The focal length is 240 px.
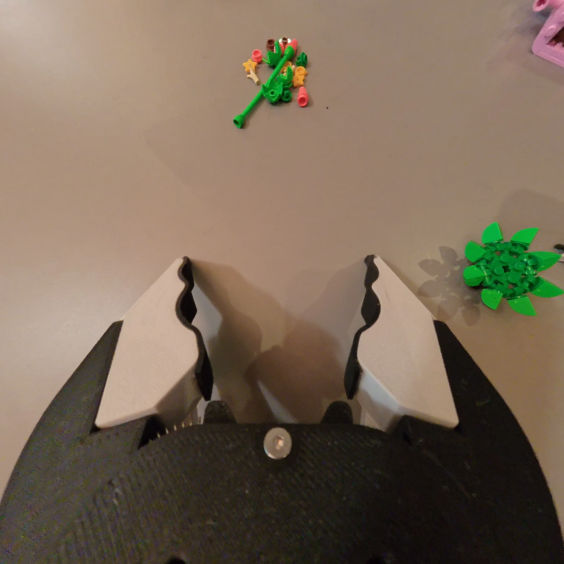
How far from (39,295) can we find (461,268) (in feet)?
0.850

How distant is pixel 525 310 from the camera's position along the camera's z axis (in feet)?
0.391

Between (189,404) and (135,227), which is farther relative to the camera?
(135,227)

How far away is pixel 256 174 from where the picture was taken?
0.158 meters

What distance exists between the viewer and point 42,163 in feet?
0.521

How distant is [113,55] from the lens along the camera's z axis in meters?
0.174

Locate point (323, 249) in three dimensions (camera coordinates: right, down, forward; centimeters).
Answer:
(2.6, -2.0, 14.9)

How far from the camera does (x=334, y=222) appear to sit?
0.152 m

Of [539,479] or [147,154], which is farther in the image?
[147,154]

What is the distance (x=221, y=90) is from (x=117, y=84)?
0.245 feet

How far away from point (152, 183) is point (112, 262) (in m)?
0.057

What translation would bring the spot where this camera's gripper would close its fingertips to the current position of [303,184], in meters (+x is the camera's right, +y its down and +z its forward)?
(0.014, -0.050, 0.004)

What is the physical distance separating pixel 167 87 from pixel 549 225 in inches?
10.77

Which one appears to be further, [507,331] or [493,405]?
[507,331]

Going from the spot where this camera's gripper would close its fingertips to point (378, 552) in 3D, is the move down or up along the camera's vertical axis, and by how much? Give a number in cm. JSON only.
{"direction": "down", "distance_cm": 5.7}

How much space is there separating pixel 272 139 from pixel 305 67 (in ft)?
0.210

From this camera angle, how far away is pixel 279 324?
0.463 ft

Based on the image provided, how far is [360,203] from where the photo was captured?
0.507ft

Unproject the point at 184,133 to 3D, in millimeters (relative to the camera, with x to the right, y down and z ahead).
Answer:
(-67, -102, 163)

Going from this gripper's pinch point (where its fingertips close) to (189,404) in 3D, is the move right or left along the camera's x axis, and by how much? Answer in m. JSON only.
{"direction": "left", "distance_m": 0.027}

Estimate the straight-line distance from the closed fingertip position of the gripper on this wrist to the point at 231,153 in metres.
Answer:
0.081

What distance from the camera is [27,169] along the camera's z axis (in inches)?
6.22

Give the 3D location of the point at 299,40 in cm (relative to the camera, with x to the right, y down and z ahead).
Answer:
(1.3, -18.0, 17.6)

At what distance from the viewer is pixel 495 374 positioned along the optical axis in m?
0.135

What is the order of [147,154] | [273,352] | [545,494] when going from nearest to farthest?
[545,494] < [273,352] < [147,154]

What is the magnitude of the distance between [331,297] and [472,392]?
0.085 metres

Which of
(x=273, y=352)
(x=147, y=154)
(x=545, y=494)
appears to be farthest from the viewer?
(x=147, y=154)
